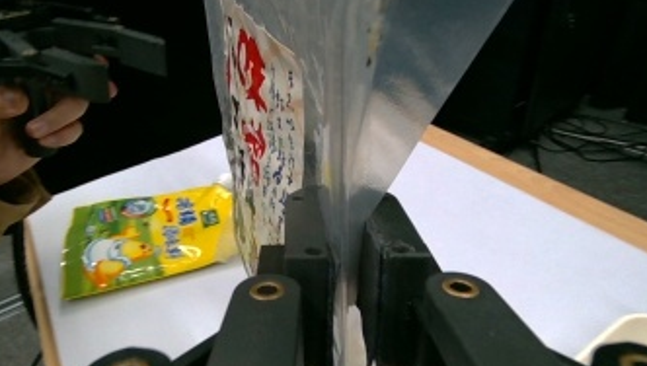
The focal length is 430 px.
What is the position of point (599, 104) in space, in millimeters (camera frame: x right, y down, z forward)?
(1302, -373, 2070)

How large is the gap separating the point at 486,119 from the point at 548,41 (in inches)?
13.63

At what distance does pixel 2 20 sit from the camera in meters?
0.26

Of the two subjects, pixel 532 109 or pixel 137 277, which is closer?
pixel 137 277

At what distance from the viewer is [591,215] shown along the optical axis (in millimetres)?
488

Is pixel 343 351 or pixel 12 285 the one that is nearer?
pixel 343 351

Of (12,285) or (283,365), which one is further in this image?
(12,285)

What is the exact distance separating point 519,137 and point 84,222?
171.6 centimetres

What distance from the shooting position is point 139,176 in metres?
0.58

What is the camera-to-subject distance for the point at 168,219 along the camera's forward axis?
48.4cm

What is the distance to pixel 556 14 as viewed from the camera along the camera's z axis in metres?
1.51

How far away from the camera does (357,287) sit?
0.294 ft

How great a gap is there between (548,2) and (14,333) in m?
1.97

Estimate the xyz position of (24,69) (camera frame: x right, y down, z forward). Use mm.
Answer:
(-176, -67, 240)

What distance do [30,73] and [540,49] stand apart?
5.446 feet

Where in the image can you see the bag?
(347, 82)

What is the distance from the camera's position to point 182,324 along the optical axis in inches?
14.92

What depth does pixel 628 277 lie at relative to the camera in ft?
1.32
